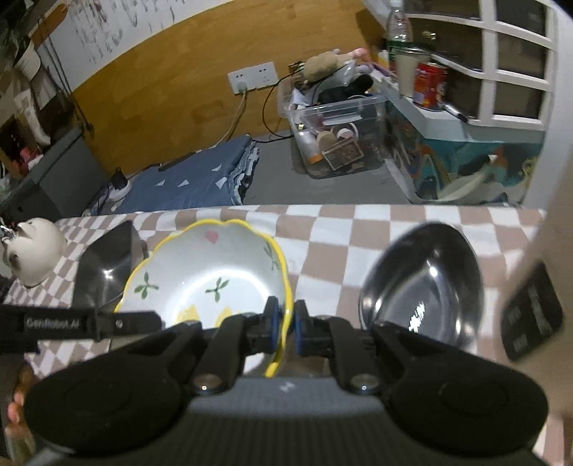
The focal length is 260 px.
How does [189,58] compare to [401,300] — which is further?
[189,58]

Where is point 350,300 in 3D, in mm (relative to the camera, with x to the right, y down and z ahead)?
(51, 46, 204)

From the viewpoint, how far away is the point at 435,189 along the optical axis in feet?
1.542

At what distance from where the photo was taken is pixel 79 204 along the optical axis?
91.0 cm

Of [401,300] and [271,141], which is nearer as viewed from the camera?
[401,300]

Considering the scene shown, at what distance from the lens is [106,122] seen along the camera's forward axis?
889 mm

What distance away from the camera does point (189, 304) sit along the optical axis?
183mm

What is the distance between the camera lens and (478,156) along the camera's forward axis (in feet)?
1.276

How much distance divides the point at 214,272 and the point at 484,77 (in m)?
0.472

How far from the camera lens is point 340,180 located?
2.098 feet

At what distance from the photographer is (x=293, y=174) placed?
711 millimetres

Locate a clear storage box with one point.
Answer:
[332, 136]

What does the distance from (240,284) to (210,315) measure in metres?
0.031

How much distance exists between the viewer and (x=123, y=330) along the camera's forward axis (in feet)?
0.482

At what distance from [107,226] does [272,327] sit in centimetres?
44.4

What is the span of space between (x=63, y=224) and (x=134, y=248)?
0.459 m

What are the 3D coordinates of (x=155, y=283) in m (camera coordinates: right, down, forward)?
(-0.097, 0.030, 0.180)

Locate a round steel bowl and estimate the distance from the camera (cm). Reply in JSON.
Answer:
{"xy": [423, 280], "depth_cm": 19.1}

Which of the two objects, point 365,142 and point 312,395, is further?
point 365,142
